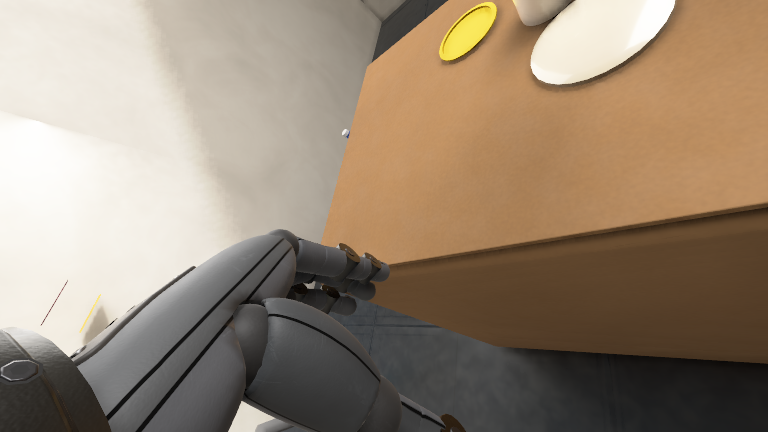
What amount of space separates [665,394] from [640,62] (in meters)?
0.769

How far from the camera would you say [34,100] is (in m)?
1.308

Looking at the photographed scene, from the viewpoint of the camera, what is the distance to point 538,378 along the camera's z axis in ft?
3.022

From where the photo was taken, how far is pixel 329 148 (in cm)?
231.8

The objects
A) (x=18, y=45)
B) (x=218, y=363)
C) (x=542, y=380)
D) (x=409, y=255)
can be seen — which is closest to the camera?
(x=218, y=363)

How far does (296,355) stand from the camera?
0.238ft

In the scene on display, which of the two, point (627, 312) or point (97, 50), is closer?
point (627, 312)

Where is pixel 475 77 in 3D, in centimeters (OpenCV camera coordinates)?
(14.8, -22.3, 52.8)

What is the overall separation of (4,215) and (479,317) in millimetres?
1666

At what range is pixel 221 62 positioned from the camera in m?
1.896

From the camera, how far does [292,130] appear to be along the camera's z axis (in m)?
2.134

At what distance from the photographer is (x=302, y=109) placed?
87.73 inches

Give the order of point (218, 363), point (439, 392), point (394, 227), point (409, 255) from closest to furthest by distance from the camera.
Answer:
1. point (218, 363)
2. point (409, 255)
3. point (394, 227)
4. point (439, 392)

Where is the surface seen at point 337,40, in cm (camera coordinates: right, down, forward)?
(-37.3, -140.6, 262.3)

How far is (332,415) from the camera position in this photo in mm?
76

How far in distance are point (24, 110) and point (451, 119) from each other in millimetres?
1713

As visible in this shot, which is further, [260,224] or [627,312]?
[260,224]

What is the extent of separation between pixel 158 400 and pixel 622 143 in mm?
389

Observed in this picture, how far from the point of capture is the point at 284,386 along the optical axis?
71 mm

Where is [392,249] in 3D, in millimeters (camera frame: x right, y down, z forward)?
(13, 51, 499)

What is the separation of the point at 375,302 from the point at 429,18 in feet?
2.123

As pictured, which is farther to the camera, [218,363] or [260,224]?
[260,224]

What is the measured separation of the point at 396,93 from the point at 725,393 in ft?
3.009
